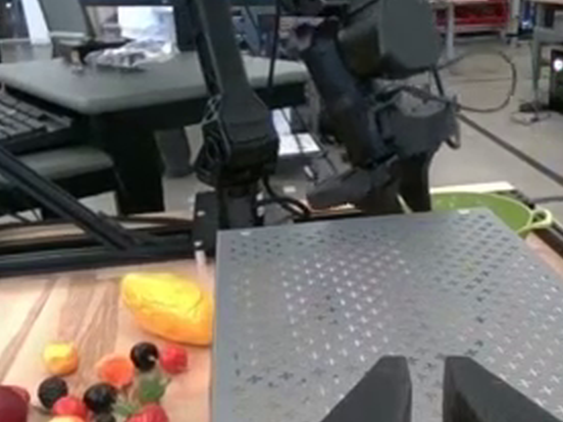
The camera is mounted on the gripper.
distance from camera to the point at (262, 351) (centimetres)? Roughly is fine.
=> ~34 cm
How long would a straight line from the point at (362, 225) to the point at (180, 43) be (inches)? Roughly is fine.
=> ~43 in
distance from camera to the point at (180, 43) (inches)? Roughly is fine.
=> ~58 in
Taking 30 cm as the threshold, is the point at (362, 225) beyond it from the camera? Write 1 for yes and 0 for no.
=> 1
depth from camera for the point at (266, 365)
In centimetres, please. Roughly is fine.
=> ~33 cm
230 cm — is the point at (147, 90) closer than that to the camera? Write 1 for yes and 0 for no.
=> 1
